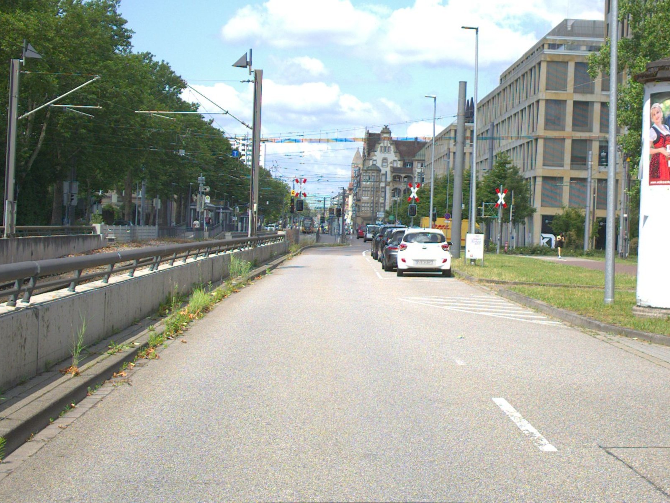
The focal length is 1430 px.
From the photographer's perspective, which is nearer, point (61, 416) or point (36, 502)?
point (36, 502)

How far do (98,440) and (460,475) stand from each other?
9.26ft

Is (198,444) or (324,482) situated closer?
(324,482)

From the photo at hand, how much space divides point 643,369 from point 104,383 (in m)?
6.76

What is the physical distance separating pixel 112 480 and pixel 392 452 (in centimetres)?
219

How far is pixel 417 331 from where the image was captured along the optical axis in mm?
21803

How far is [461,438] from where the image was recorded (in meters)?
10.9

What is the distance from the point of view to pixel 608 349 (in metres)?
19.4

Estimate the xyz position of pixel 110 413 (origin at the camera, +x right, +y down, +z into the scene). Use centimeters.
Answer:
(-186, 133, 1193)

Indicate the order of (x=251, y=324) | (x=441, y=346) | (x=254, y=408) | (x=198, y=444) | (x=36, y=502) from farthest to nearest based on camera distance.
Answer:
1. (x=251, y=324)
2. (x=441, y=346)
3. (x=254, y=408)
4. (x=198, y=444)
5. (x=36, y=502)

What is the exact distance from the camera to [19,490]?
8642 millimetres

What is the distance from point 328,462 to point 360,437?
1.14 m

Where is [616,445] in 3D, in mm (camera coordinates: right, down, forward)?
(2096, 1433, 10656)

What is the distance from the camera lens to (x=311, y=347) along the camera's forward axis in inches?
733

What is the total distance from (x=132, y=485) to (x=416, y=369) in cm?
762

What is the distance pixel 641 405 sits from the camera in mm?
13067

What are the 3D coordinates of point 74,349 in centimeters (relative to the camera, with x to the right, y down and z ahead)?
(-254, 95, 1404)

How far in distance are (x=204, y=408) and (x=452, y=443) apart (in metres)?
2.73

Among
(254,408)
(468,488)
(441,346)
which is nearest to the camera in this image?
(468,488)

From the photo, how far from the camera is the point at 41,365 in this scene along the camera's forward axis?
12.5m

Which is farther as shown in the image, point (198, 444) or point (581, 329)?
point (581, 329)

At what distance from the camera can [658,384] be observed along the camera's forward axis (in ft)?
49.4

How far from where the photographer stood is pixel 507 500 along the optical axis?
8.49 meters
